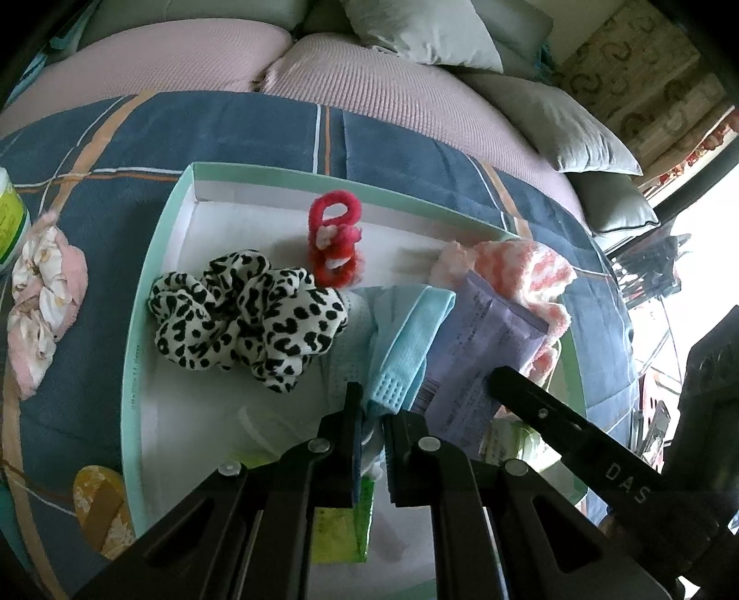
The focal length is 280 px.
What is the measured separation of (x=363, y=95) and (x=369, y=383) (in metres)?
0.36

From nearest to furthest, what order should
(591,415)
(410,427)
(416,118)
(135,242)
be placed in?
(410,427) < (135,242) < (591,415) < (416,118)

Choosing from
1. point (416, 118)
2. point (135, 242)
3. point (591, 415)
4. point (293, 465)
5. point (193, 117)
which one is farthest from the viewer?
point (416, 118)

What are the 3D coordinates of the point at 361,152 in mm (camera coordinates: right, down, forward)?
(-5, -142, 214)

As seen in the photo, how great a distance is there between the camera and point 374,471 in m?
0.10

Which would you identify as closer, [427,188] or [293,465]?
[293,465]

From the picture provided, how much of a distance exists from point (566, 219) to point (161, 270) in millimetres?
495

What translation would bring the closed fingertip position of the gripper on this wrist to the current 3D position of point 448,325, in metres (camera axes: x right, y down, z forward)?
(0.041, -0.031, 0.010)

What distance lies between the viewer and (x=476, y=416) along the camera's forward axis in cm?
13.4

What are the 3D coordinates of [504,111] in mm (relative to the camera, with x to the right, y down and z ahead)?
(311, -471, 464)

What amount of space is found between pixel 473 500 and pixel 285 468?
48 mm

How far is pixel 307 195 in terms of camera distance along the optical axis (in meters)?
0.16

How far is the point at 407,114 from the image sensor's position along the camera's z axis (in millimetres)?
303

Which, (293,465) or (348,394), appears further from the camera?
(348,394)

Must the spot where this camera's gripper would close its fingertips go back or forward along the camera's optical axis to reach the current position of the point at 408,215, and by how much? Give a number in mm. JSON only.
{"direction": "forward", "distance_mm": 52}

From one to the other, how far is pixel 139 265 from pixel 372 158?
0.640 ft

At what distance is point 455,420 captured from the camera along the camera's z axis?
0.436 ft

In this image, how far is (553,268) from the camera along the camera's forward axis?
0.18 m

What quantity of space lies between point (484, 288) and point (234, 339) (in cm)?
13.3

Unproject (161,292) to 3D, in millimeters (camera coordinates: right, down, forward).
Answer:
(-87, -10, 97)

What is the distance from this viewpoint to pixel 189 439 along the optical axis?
10.1cm

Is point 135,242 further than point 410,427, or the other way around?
point 135,242

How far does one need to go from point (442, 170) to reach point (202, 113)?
23.9cm

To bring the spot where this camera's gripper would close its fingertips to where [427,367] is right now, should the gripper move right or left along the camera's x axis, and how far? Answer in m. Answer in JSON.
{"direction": "right", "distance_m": 0.029}

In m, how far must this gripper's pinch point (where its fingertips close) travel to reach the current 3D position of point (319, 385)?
0.02

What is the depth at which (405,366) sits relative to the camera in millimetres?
105

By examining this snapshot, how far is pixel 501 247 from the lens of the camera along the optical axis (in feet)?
0.57
